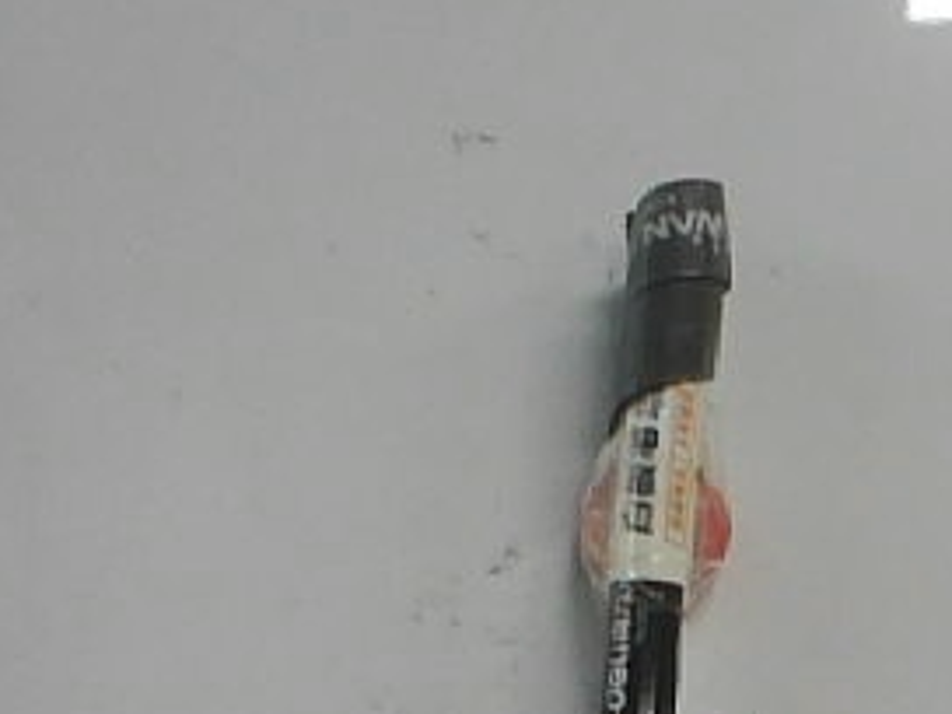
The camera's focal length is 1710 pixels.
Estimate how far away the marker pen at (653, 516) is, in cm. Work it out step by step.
Physical span ≈ 2.8 cm
Endpoints: (582, 516), (726, 516)
Apparent span = 726 - 582 = 144 px
Depth = focal length · physical span / apparent span = 1710 · 2.8 / 144 = 33.2 cm
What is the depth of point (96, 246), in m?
0.362
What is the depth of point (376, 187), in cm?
36.5
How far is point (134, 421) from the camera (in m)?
0.354
